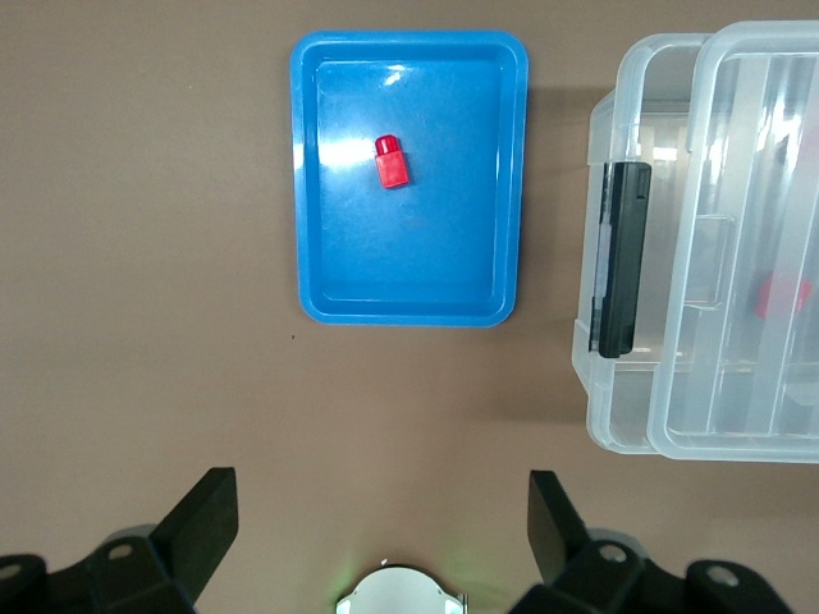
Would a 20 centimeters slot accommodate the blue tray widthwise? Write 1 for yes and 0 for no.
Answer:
0
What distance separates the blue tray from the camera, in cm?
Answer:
About 61.7 centimeters.
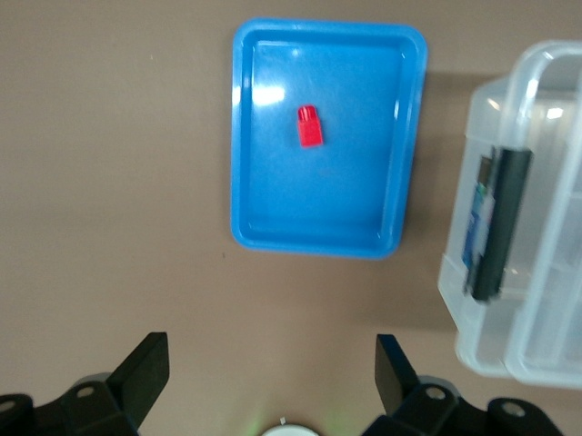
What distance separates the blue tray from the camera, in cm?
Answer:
About 55.8 centimeters.
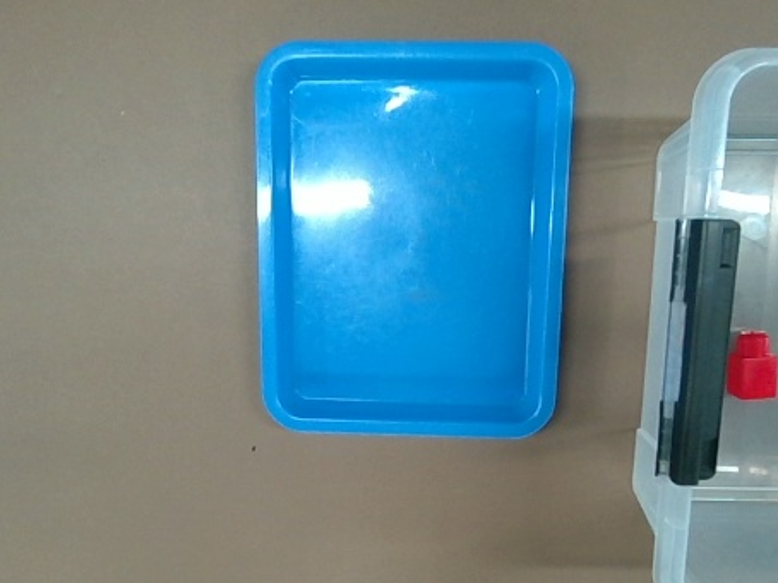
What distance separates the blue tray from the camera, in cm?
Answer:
About 57.9 centimeters.
